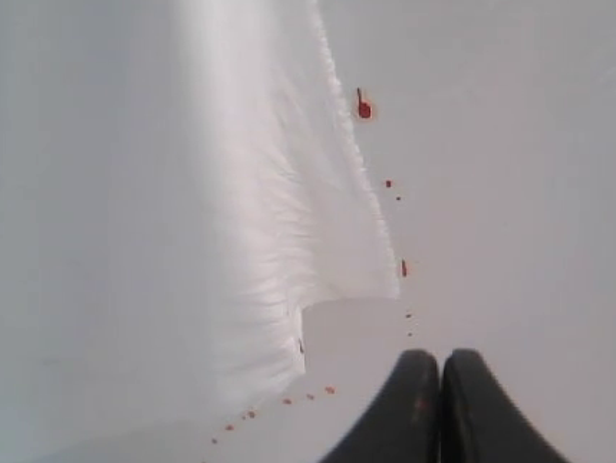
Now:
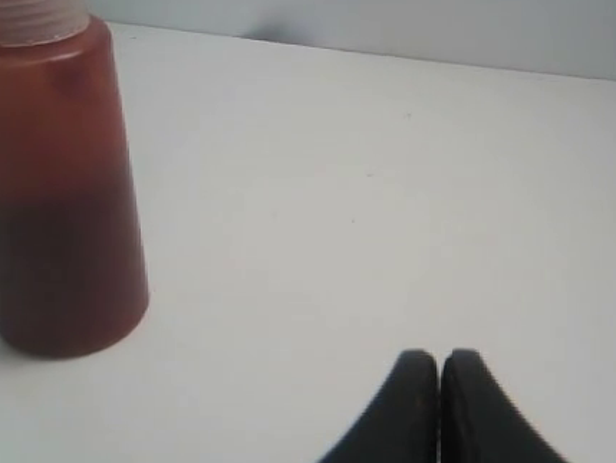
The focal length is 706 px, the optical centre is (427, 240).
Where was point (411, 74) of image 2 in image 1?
out of view
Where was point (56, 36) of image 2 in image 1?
out of view
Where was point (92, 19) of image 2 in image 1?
out of view
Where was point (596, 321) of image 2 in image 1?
out of view
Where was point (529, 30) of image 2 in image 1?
out of view
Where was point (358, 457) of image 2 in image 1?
on the gripper
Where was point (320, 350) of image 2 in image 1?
out of view
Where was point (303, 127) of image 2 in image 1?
out of view
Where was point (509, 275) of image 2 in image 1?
out of view
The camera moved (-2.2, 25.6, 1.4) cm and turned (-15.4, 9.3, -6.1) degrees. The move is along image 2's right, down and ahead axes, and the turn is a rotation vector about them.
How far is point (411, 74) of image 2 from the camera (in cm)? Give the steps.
Same point in image 1: out of view, so can't triangulate
Depth ≈ 70.0 cm
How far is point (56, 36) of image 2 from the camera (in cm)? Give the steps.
Same point in image 1: out of view, so can't triangulate
Depth ≈ 27.5 cm
